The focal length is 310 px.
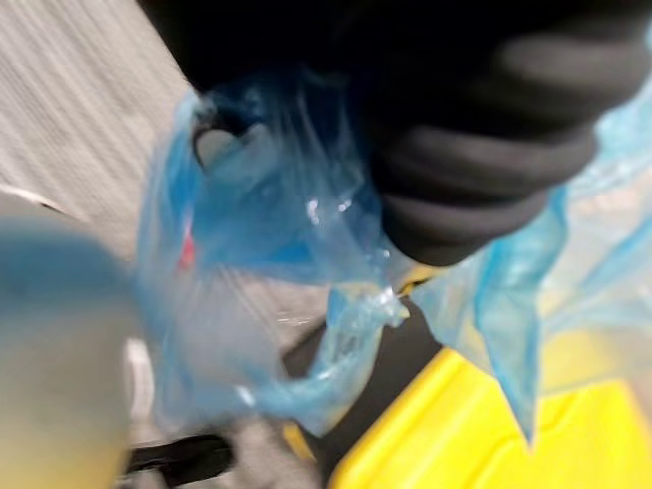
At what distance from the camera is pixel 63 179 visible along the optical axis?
49.8cm

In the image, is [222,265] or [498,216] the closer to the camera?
[498,216]

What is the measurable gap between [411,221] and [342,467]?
0.763 feet

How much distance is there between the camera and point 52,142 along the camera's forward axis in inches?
19.59

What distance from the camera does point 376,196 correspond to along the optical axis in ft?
0.227

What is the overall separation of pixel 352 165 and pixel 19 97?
702 millimetres

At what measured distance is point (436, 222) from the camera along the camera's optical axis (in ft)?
0.198

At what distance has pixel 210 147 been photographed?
8.5 centimetres

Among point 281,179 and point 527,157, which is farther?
point 281,179

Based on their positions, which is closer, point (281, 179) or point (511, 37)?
point (511, 37)

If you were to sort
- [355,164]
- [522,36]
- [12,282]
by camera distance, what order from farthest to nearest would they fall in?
[12,282] → [355,164] → [522,36]

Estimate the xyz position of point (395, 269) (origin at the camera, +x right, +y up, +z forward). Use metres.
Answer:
(0.016, -0.004, 0.080)

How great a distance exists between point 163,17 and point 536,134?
6.9 centimetres

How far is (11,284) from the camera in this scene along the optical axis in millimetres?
141

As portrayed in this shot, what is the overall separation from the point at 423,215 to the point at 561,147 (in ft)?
0.079

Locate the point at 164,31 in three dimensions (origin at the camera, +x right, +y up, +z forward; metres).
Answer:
(-0.033, 0.043, 0.059)

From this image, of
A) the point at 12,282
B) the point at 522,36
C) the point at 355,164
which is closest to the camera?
the point at 522,36

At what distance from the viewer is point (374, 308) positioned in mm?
90

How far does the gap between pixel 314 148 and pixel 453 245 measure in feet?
0.126

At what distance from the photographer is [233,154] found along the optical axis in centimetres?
8.3

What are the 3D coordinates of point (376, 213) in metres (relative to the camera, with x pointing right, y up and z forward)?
(0.010, 0.009, 0.072)

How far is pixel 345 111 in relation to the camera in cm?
6.4
